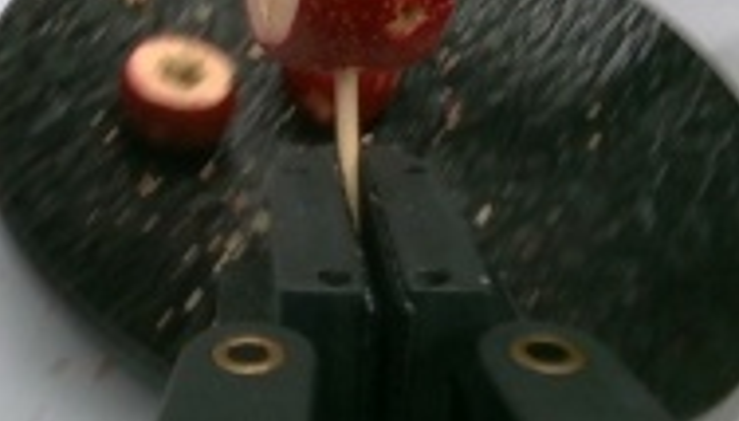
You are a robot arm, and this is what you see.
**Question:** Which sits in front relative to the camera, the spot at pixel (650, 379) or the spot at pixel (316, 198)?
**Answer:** the spot at pixel (316, 198)

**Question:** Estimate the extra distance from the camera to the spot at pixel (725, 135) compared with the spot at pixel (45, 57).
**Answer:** ~0.035 m

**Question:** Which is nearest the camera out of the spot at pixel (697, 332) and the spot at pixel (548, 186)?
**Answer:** the spot at pixel (697, 332)

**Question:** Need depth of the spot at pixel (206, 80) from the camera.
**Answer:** ~0.206 m

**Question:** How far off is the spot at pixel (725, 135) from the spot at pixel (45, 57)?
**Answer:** ~0.185 m

